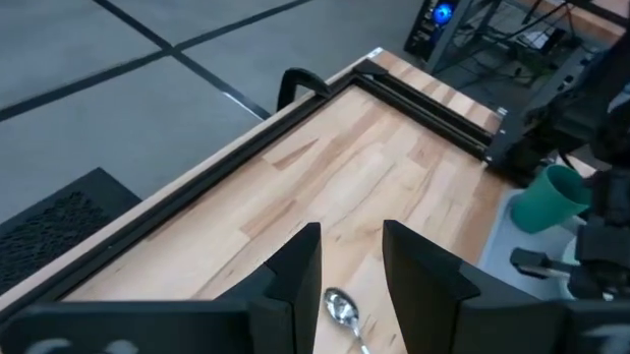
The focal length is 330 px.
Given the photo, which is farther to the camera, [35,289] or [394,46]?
[394,46]

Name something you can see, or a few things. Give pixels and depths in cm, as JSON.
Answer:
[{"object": "teal cup", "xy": [551, 198], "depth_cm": 46.9}]

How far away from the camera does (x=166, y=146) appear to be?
159.5cm

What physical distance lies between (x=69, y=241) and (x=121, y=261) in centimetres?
41.1

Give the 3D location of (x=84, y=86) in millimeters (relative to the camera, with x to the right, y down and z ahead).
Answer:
(-1205, -472, 1735)

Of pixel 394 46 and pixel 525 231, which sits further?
pixel 394 46

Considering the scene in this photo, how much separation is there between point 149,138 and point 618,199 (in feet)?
5.592

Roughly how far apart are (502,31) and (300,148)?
288.1cm

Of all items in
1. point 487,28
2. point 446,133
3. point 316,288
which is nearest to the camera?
point 316,288

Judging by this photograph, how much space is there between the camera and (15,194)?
1.306 m

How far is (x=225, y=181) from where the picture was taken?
483mm

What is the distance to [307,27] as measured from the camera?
260.3 centimetres

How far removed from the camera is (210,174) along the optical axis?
46.8 cm

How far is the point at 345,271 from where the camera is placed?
43.4cm

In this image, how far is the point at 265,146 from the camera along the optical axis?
0.538 meters

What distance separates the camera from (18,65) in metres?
1.731

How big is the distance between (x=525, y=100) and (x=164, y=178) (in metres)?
2.555

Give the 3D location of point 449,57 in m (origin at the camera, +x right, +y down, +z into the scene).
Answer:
(1.070, -0.953, 2.597)
